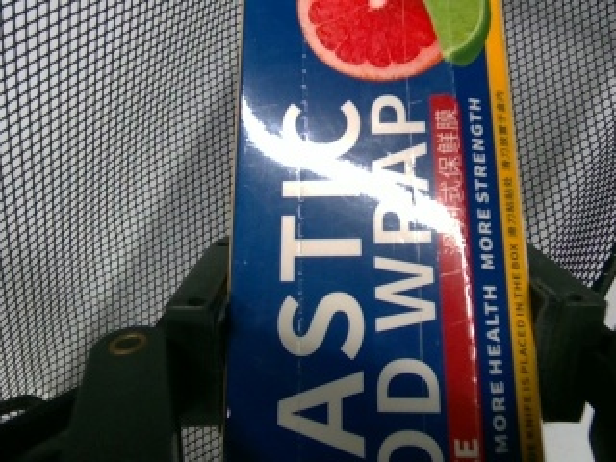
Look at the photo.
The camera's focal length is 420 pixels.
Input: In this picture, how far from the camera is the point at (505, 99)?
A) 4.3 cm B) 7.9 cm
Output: B
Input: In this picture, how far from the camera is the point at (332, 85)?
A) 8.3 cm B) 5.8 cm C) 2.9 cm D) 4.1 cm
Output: A
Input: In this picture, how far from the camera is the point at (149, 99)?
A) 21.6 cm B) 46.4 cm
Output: A
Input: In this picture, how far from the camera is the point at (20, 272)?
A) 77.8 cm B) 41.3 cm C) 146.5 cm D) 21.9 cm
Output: D
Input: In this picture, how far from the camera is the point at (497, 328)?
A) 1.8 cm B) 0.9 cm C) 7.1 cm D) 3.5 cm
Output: C
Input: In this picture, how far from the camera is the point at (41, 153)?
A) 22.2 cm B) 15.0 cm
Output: A
